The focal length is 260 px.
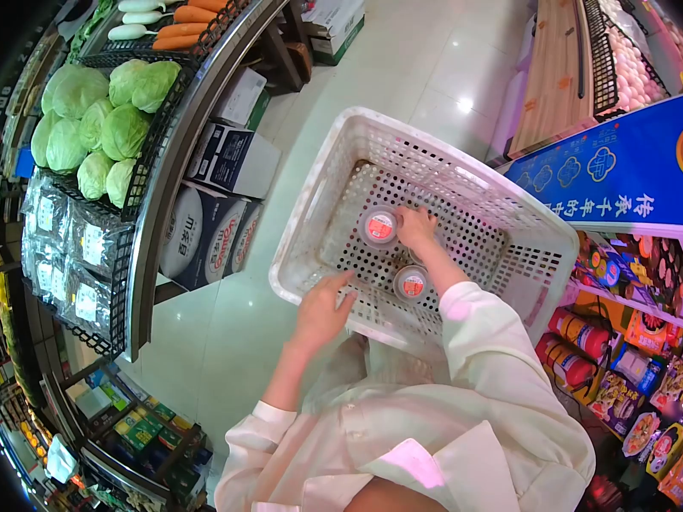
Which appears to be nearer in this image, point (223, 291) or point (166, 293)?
point (166, 293)

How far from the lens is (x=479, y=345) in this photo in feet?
0.955

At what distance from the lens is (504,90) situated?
1.077m

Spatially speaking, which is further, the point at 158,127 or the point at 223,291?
the point at 223,291

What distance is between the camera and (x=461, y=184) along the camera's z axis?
53.1 cm

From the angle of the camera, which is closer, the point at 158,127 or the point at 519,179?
the point at 158,127

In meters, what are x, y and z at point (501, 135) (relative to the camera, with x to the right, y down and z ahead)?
(0.751, -0.591, 0.985)

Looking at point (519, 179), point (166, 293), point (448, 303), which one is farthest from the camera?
point (166, 293)

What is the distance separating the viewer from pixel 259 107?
1.119 meters

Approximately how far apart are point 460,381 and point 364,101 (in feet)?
4.120

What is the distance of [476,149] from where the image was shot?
1.177 metres

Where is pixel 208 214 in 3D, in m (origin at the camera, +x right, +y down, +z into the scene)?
(-0.463, -0.148, 0.822)

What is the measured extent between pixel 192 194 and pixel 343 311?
75.5 cm

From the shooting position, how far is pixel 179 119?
45.2 centimetres

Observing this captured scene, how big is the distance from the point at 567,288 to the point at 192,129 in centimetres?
165.0

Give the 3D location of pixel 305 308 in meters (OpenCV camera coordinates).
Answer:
(-0.050, 0.072, 0.360)

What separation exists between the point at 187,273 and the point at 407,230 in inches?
31.44

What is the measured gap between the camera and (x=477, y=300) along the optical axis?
0.345 meters

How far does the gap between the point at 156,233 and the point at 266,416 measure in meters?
0.534

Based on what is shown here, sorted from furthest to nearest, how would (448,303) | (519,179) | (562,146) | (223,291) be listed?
1. (223,291)
2. (519,179)
3. (562,146)
4. (448,303)

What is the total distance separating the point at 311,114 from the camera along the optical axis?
47.16 inches

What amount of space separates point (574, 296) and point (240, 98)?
1918 millimetres

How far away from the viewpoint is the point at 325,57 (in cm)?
109.3
